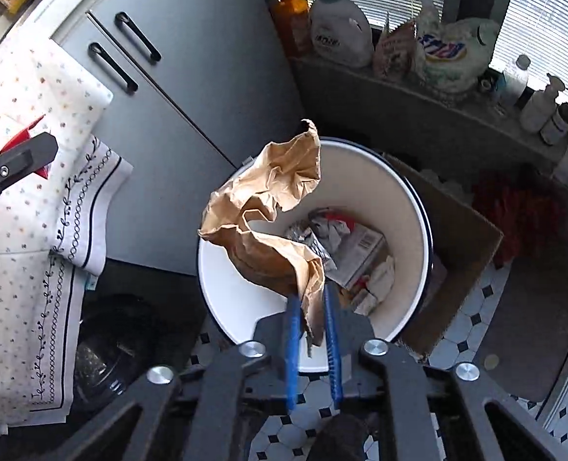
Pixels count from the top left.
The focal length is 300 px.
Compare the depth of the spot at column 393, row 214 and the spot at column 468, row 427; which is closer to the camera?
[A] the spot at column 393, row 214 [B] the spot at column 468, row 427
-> [B]
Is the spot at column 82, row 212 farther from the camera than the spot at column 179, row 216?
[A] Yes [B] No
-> [B]
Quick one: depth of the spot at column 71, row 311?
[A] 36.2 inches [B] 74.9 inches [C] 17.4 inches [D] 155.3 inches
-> [C]
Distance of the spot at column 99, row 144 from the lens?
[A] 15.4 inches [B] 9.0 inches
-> [A]
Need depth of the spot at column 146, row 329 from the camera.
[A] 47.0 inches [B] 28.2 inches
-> [B]
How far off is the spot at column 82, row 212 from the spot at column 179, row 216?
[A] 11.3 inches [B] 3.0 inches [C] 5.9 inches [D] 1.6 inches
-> [A]
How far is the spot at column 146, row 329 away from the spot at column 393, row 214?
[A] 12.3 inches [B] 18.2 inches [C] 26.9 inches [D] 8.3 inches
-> [C]
